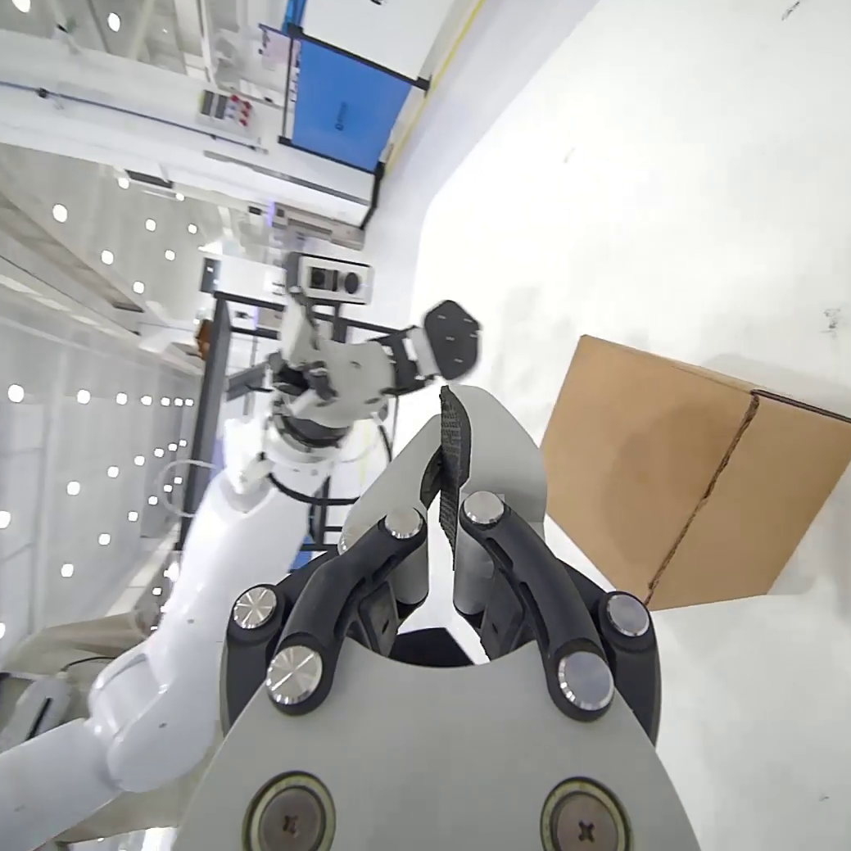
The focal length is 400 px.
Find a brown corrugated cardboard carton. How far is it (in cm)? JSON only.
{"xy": [687, 480], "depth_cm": 12.5}
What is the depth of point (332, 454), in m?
0.331
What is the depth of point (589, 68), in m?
0.326
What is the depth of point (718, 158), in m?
0.211
